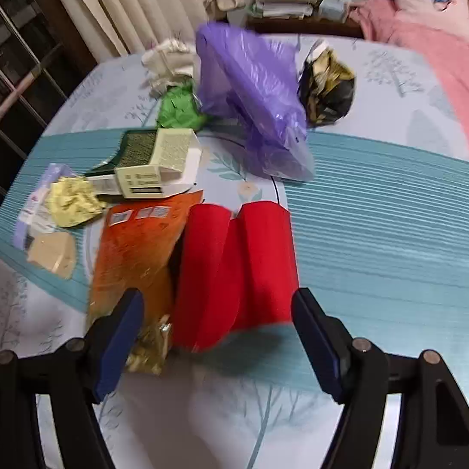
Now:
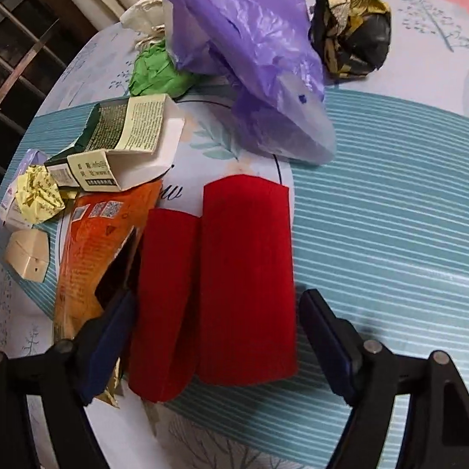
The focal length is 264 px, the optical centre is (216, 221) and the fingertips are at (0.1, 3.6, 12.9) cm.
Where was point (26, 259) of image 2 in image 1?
[57, 257]
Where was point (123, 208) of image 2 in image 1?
[172, 210]
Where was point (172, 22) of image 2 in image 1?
[199, 75]
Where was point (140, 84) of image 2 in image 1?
[168, 119]
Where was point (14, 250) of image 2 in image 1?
[41, 250]
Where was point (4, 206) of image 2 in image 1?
[29, 211]
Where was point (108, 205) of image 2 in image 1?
[157, 209]
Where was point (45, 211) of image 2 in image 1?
[82, 214]
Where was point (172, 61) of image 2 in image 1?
[196, 104]
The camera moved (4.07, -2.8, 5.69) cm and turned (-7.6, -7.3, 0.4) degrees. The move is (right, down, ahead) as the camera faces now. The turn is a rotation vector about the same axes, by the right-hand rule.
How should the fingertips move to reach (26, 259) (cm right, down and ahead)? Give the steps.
Match in image 1: (57, 257)
Lens distortion: too large to triangulate
Depth: about 18.2 cm
Right of the camera: about -16.4 cm
Down from the camera: about 3.3 cm
Offset = (right, down, depth) - fingertips = (-16.4, 3.3, 18.2) - (0.1, 3.6, 12.9) = (-16.5, -0.3, 5.3) cm
Between the fingers? no
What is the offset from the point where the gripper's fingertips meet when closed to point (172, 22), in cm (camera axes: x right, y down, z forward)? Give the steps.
Match in image 1: (199, 75)
Lens distortion: too large to triangulate
Depth: about 14.3 cm
Right of the camera: about -3.1 cm
Down from the camera: about -13.9 cm
Offset = (right, down, depth) - fingertips = (-3.1, -13.9, 14.3) - (0.1, 3.6, 12.9) = (-3.2, -17.5, 1.4) cm
Between the fingers? no
